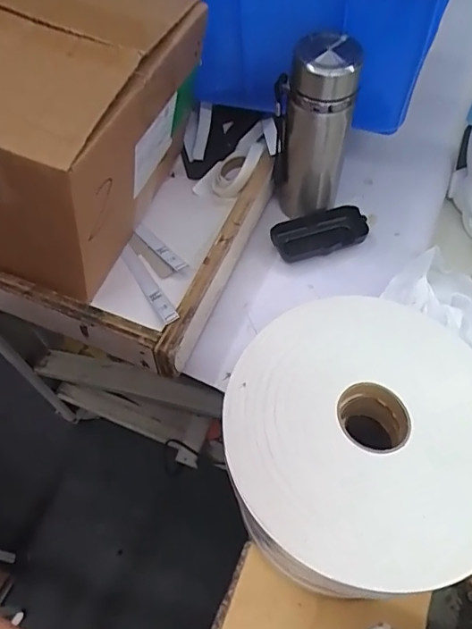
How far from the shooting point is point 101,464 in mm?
1193

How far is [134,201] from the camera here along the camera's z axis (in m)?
0.502

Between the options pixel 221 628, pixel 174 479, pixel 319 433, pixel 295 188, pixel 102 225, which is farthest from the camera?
pixel 174 479

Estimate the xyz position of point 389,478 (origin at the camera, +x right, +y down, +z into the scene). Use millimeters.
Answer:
(82, 87, 264)

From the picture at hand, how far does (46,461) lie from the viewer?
3.977 ft

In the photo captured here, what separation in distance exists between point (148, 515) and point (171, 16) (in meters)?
1.024

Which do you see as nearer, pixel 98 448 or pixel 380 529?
pixel 380 529

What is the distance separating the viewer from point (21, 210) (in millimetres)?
428

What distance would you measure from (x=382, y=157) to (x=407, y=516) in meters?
0.497

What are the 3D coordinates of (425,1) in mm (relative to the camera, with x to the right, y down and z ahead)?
(168, -277, 439)

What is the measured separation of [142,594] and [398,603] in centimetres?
91.0

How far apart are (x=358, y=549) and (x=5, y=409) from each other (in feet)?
3.884

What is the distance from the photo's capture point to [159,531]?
1.141 m

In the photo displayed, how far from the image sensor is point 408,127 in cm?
63.4

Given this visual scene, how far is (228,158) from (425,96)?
289mm

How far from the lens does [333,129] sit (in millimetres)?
510

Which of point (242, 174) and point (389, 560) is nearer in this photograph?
point (389, 560)

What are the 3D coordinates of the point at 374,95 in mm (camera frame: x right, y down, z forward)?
(141, -224, 508)

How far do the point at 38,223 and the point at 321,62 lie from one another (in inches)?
11.78

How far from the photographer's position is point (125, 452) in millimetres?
1181

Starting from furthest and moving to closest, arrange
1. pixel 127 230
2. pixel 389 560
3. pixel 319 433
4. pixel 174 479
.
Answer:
pixel 174 479 → pixel 127 230 → pixel 319 433 → pixel 389 560

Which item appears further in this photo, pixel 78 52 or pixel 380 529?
pixel 78 52

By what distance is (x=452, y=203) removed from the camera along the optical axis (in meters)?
0.686
